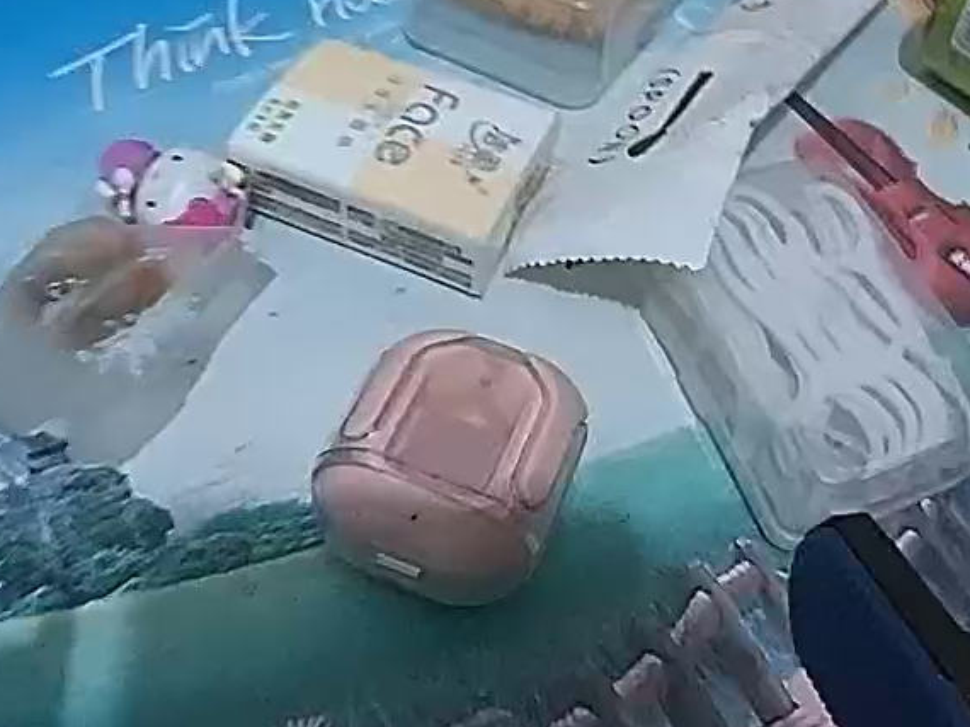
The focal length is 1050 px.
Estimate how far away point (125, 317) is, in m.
0.19
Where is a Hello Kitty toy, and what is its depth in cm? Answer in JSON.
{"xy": [154, 184], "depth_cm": 22.7}
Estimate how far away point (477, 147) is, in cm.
22.9
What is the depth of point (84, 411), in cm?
20.5
